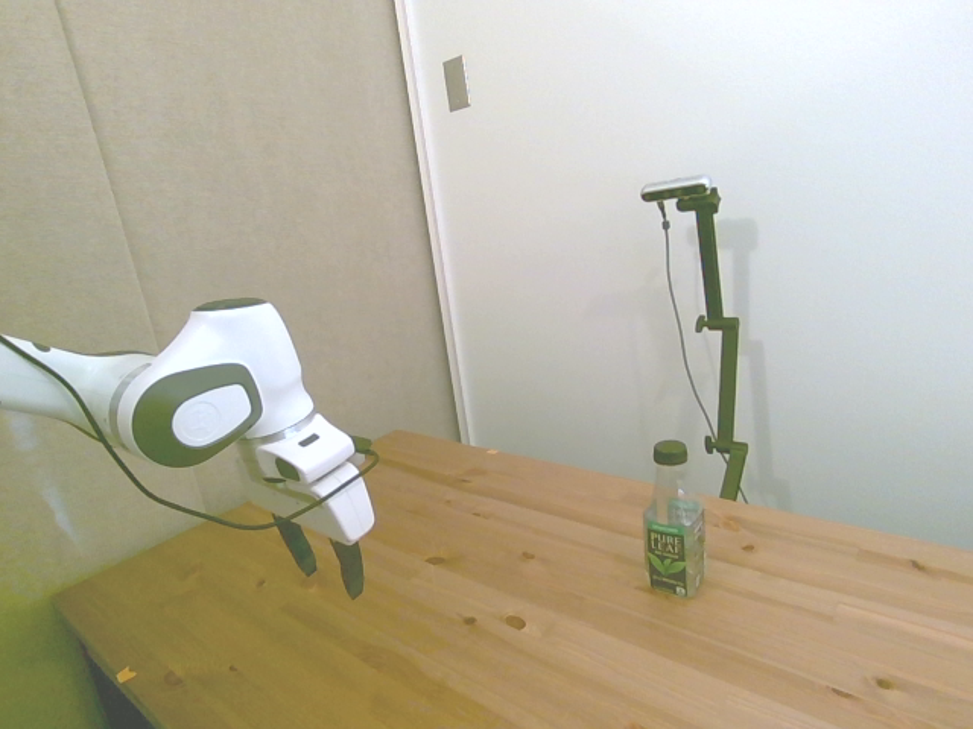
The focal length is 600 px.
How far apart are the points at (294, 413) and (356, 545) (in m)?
0.166
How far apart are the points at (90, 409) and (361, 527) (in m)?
0.276
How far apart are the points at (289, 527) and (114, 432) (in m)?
0.234
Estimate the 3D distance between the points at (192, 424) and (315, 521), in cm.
18.0
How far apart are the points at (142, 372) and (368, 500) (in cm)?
24.1
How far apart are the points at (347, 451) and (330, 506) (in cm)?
5.5
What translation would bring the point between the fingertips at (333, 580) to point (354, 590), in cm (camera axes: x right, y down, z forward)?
3.3, -0.3, -3.7
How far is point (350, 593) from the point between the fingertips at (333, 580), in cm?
5.1
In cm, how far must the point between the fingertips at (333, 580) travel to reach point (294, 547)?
6.2
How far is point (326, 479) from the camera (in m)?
0.587
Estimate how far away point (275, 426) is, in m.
0.591
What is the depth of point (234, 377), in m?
0.536
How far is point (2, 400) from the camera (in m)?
0.502
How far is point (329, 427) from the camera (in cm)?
62.6
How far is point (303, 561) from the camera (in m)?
0.716
